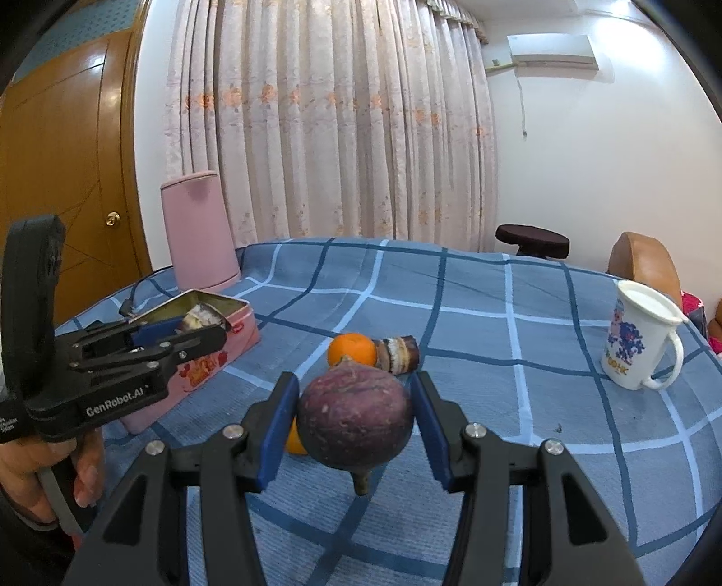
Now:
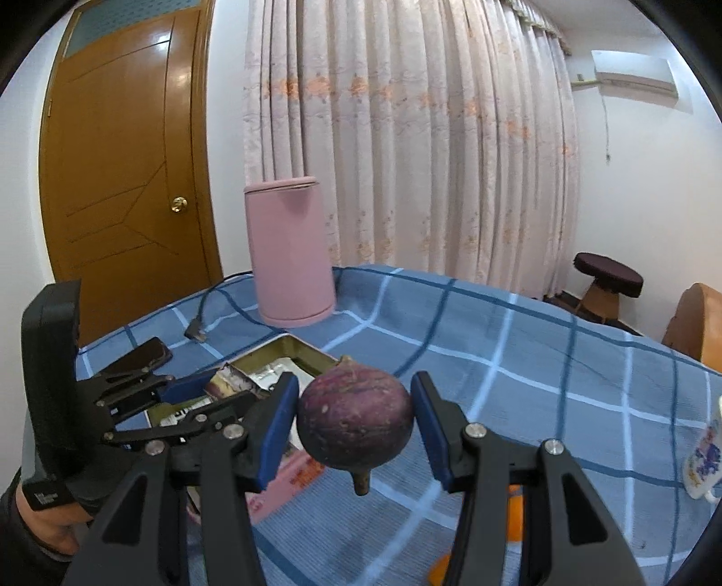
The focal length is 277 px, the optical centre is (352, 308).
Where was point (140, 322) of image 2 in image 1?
[84, 312]
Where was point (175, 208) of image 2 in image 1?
[109, 223]
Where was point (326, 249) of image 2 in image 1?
[226, 227]
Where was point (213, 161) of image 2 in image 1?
[141, 176]
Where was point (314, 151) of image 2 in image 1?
[228, 157]
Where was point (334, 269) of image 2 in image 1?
[239, 249]
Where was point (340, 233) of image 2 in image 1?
[257, 230]
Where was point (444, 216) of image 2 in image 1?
[356, 204]
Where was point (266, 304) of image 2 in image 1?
[183, 280]
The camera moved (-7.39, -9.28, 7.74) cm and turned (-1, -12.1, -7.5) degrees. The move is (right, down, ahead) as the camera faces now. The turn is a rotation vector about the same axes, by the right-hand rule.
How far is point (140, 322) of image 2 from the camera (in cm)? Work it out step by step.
Match in image 1: (84, 312)
Lens distortion: too large to triangulate
Depth by eye ≈ 40.2 cm
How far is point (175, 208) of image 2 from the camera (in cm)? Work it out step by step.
Match in image 1: (109, 223)
Lens distortion: too large to triangulate
Depth by eye ≈ 87.3 cm
